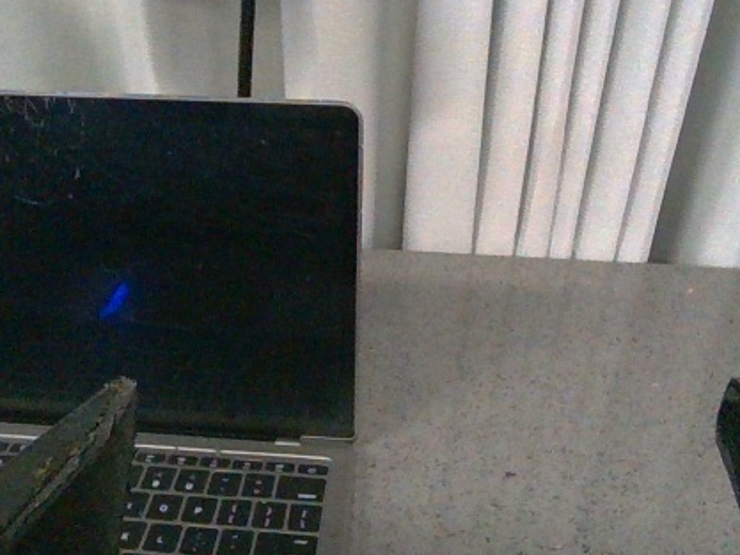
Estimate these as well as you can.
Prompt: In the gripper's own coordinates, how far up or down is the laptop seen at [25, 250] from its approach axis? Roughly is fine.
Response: down: 119 millimetres

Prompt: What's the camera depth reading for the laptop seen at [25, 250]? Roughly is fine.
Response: 371 millimetres

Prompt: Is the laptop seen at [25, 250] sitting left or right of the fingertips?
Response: left

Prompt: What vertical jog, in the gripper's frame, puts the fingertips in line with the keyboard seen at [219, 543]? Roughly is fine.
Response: down: 249 millimetres

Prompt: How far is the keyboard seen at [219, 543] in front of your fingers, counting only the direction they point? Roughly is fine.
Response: 162 millimetres

